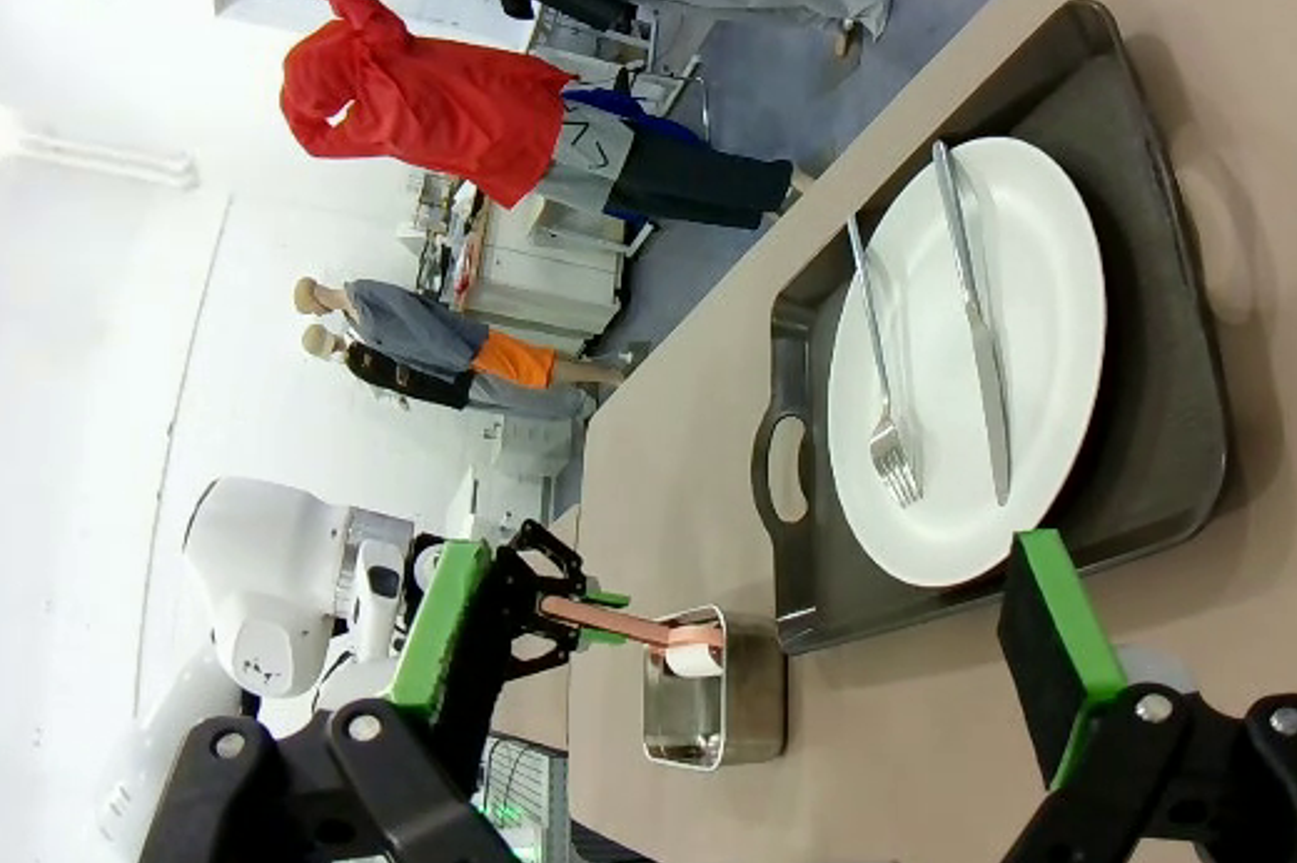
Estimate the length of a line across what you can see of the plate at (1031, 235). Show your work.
Real size: about 25.2 cm
Opposite edges: (929, 584), (1003, 139)
Apparent size = sqrt((1003 - 929)^2 + (584 - 139)^2) = 451 px
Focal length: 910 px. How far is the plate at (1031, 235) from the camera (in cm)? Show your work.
Distance from the camera = focal length * real size / apparent size = 910 * 25.2 / 451 = 50.8 cm
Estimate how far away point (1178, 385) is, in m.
0.374
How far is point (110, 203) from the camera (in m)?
4.393
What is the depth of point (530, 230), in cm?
472.5
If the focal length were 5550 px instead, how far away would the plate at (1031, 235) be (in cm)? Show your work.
Distance from the camera = focal length * real size / apparent size = 5550 * 25.2 / 451 = 310.1 cm
